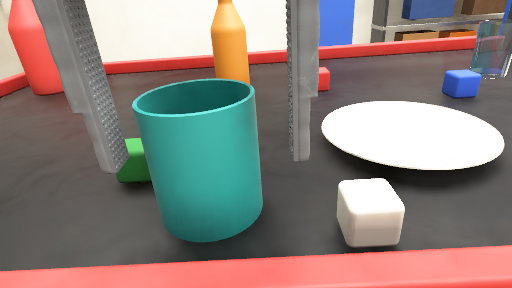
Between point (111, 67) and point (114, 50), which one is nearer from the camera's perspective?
point (111, 67)

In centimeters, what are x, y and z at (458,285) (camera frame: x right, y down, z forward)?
(9.8, 6.9, 14.8)

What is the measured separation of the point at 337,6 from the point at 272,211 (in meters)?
2.194

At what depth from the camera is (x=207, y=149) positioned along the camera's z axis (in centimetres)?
19.3

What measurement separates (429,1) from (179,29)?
2845 millimetres

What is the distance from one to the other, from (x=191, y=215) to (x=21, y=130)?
0.403 metres

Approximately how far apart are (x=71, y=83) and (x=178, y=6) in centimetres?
401.2

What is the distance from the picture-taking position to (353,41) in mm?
3925

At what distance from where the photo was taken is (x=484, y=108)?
1.361 feet

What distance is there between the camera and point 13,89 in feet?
2.230

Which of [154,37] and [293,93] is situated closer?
[293,93]

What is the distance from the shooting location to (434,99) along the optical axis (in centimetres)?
45.9

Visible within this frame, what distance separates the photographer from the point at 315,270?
0.159 metres

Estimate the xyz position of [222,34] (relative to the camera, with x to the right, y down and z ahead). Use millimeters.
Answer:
(-54, -177, 495)

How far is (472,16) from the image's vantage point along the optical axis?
3434mm

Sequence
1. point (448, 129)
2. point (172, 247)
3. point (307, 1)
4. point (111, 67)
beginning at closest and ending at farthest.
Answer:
1. point (307, 1)
2. point (172, 247)
3. point (448, 129)
4. point (111, 67)

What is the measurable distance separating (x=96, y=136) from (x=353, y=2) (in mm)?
2279

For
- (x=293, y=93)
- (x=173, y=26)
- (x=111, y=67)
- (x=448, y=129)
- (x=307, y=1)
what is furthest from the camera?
(x=173, y=26)

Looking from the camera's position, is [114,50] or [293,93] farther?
[114,50]

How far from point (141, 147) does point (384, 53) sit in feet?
2.196

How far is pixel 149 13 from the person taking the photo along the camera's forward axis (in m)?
3.777

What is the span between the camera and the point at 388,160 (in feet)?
0.930

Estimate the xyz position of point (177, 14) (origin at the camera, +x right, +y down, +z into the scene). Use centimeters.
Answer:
(-97.2, -160.3, 378.2)
